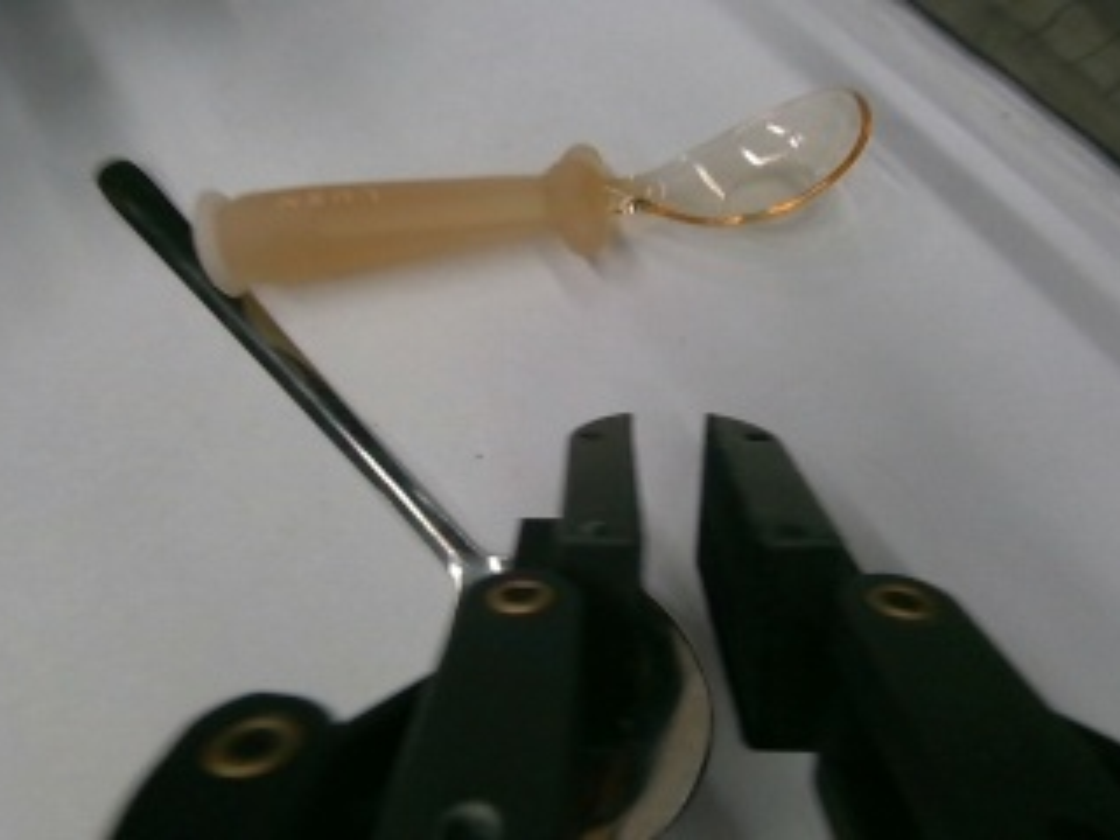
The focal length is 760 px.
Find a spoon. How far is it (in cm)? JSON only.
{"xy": [299, 236], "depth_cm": 14.5}
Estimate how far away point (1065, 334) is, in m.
0.132
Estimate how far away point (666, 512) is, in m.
0.122
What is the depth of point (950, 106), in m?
0.154
